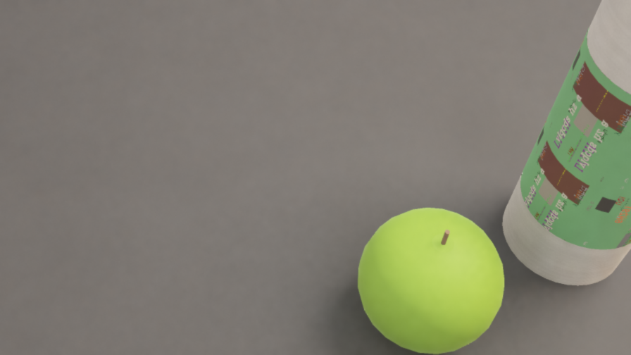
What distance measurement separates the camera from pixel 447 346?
358 mm

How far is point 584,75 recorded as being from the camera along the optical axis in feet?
1.10

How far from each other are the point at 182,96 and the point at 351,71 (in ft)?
0.42

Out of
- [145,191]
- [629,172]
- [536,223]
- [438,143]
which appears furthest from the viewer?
[438,143]

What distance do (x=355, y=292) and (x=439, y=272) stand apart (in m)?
0.08

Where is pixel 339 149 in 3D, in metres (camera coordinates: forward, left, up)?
(0.482, -0.016, 0.019)

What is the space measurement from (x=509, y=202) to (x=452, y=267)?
0.380ft

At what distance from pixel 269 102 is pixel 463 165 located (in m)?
0.14

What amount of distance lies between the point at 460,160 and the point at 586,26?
19.7cm

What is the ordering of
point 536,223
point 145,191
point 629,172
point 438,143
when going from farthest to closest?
1. point 438,143
2. point 145,191
3. point 536,223
4. point 629,172

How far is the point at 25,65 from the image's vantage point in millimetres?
514

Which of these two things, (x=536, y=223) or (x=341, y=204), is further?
(x=341, y=204)

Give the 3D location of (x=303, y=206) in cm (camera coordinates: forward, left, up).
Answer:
(45.0, 0.7, -1.8)

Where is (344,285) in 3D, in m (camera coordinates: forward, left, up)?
(0.416, -0.017, -0.064)

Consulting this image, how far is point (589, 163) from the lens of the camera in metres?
0.35

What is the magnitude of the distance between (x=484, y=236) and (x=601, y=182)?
0.06 m

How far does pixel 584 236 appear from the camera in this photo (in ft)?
1.27

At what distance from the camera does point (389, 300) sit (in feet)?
1.15

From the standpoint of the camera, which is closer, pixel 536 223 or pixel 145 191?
pixel 536 223

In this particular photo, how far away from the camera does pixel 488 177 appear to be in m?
0.47

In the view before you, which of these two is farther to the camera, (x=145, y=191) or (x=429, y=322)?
(x=145, y=191)

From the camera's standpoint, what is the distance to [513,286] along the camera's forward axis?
423 millimetres

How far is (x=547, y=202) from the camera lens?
390 millimetres
